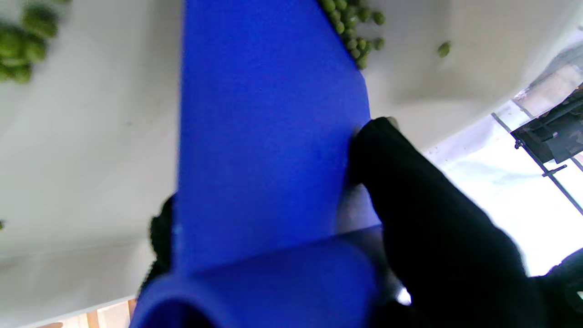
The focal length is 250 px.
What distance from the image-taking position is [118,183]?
0.129 m

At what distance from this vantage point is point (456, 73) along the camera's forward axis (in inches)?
6.66

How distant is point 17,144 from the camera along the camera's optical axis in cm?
8.6

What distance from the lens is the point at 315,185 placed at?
7.2 cm

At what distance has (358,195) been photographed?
90 mm

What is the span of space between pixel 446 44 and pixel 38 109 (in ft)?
0.631

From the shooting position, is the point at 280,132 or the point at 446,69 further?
the point at 446,69

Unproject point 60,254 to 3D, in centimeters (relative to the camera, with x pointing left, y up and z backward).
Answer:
(14.9, -5.9, -16.2)

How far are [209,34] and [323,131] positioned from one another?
4.2 centimetres

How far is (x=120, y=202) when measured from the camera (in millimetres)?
144

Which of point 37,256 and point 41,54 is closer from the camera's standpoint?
point 41,54

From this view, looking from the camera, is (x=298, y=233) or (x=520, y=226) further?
(x=520, y=226)

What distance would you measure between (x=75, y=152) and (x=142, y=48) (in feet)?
0.188

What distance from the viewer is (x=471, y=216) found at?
0.200ft

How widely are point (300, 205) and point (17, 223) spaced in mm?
151

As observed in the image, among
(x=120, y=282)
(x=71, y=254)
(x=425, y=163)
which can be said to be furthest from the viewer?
(x=120, y=282)

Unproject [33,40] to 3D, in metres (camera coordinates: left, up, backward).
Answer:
(0.064, 0.032, -0.062)

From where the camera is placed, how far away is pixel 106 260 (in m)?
0.184

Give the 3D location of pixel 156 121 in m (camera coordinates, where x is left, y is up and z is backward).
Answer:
(0.053, 0.018, -0.103)

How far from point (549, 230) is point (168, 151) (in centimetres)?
191.5

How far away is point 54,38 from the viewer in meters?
0.064

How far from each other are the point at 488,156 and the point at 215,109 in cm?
182.5

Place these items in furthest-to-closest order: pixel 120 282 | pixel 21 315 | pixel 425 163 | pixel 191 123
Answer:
pixel 120 282 → pixel 21 315 → pixel 425 163 → pixel 191 123
